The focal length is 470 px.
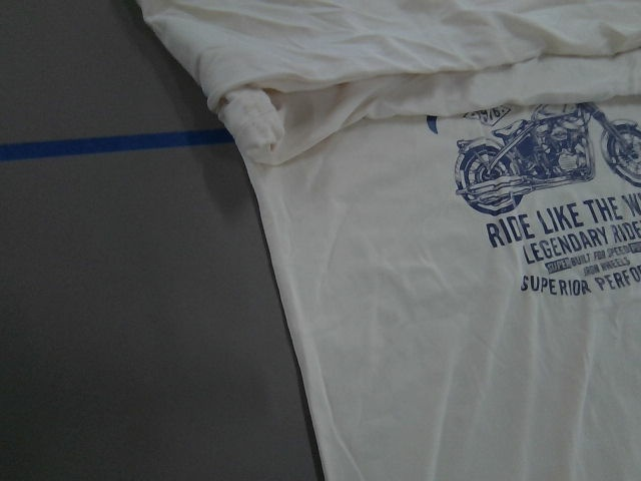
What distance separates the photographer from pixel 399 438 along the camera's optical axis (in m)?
0.242

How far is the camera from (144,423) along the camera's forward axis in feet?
0.749

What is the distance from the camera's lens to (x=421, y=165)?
290mm

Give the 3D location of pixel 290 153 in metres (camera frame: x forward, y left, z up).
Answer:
(0.273, 0.018, 0.052)

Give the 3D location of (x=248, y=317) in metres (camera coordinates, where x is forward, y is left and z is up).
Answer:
(0.252, 0.039, -0.040)

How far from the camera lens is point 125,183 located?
0.261 m

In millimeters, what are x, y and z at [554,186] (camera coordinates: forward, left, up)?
(313, -157, 38)

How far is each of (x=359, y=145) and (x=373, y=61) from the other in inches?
2.34

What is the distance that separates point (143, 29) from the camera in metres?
0.291

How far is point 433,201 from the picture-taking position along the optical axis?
0.282 metres

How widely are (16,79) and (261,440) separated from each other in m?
0.244

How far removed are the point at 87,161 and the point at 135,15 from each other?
0.342ft

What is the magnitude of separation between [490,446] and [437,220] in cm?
12.8

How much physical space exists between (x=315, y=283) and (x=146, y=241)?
95mm

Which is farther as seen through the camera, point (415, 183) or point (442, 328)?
point (415, 183)

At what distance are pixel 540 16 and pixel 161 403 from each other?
378 millimetres

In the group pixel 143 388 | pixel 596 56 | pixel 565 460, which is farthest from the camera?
pixel 596 56

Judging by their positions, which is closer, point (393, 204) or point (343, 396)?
point (343, 396)

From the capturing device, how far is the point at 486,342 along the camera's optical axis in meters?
0.262

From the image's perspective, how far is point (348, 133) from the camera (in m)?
0.287

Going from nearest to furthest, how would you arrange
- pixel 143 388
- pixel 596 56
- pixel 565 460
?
pixel 143 388, pixel 565 460, pixel 596 56

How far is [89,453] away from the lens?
220 mm
